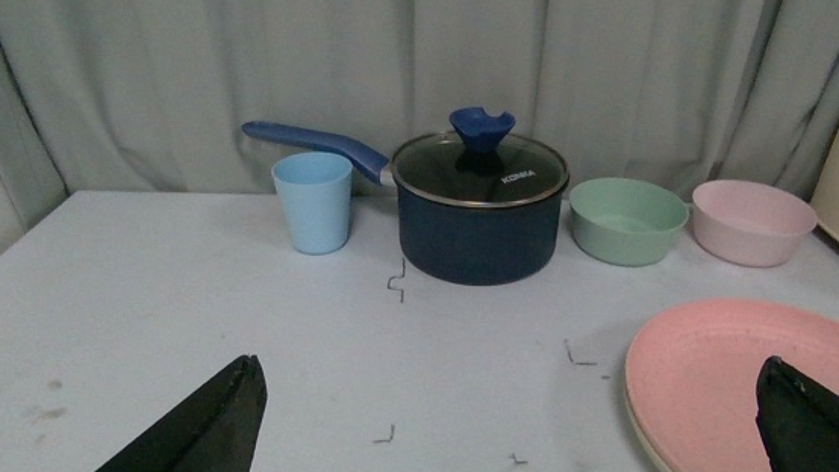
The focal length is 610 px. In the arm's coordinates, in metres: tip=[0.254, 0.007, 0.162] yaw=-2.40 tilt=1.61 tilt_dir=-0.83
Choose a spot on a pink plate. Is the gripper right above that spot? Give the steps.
Pink plate: pixel (694, 360)
Spot straight below the gripper: below the image
Error right in the image ≈ 0.196 m
Error up in the image ≈ 0.286 m
Image right, in the arm's axes = (cos(yaw), sin(yaw)) = (cos(-2.40), sin(-2.40)) = (-0.737, -0.675)
Image up, in the arm's axes = (-sin(yaw), cos(yaw)) = (0.675, -0.737)
Move = error right × image right + error up × image up = 0.196 × (-0.737, -0.675) + 0.286 × (0.675, -0.737) = (0.049, -0.343) m
Target = tip + move = (0.254, 0.007) + (0.049, -0.343) = (0.303, -0.336) m
Distance to move = √(0.049² + (-0.343)²) = 0.346 m
Lined up (within 0.02 m)? 0.346 ≥ 0.02, so no
